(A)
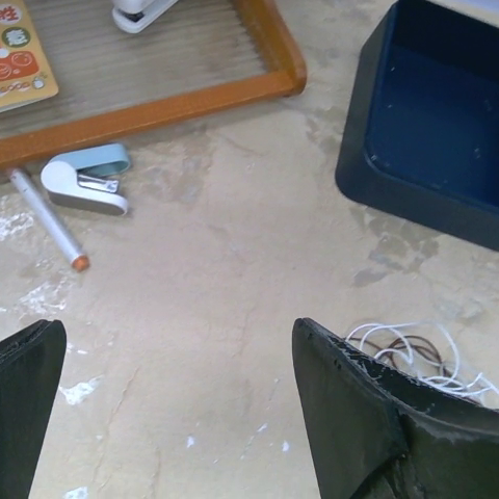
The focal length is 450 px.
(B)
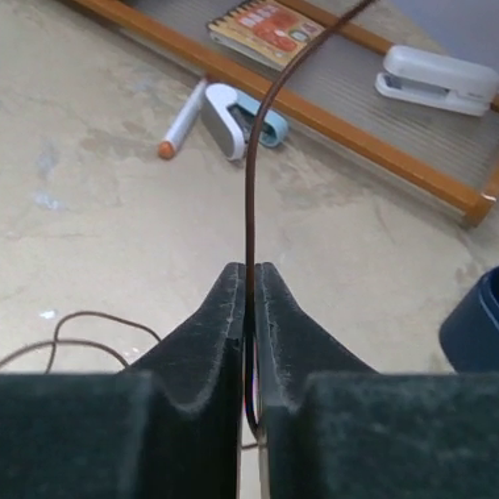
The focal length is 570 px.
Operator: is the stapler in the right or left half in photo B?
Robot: right
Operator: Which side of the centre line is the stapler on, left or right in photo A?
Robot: left
